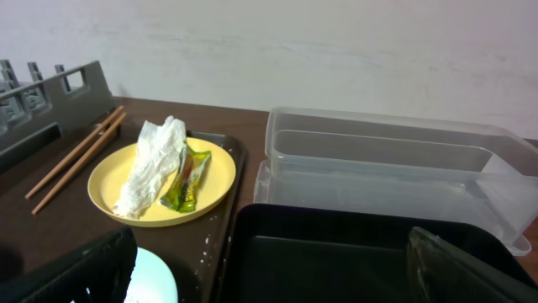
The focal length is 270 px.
Which way should the green snack wrapper at (178,199) slide to get closer to the centre of the photo, right or left? -> Right
Should someone behind the camera, looking the same way, grab the yellow plate at (107,180) with their left or right hand if they want to reach across their body? -> Right
